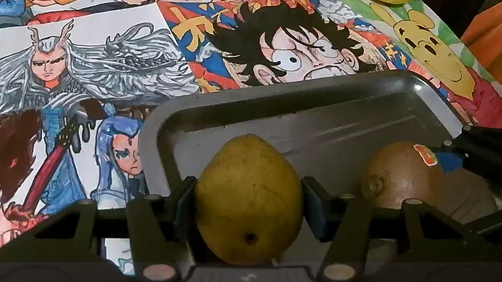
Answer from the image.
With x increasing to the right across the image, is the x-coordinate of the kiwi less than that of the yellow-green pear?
no
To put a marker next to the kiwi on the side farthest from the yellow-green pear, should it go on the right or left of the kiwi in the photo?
right
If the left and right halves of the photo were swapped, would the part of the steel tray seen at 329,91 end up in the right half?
no
